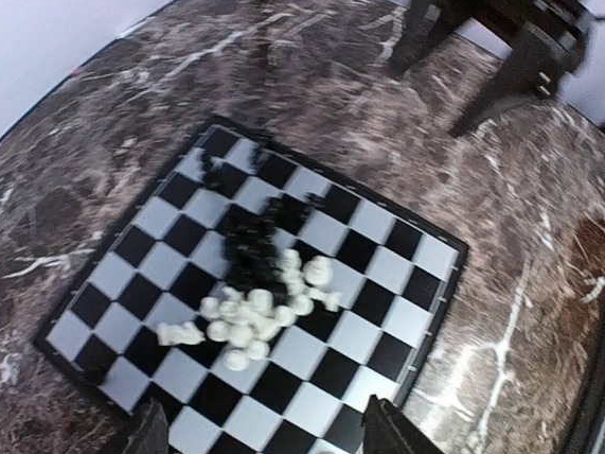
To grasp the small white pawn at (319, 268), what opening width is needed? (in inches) 0.9in, roughly.
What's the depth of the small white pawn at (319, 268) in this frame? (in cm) The depth is 27.7cm.
